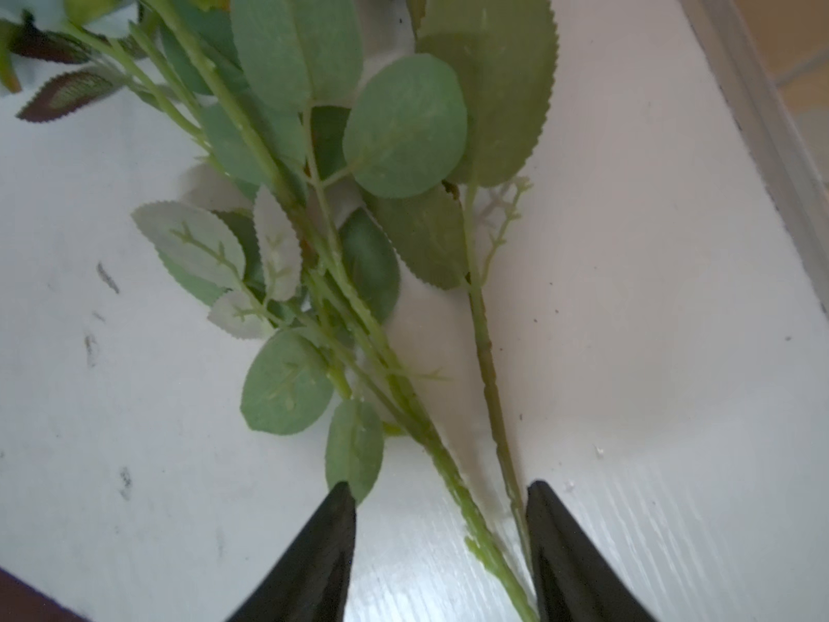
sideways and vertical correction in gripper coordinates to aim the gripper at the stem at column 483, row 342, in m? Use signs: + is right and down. 0.016, -0.025
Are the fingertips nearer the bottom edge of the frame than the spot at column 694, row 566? no
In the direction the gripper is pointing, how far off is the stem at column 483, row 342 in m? 0.036
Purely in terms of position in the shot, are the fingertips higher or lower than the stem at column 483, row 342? lower
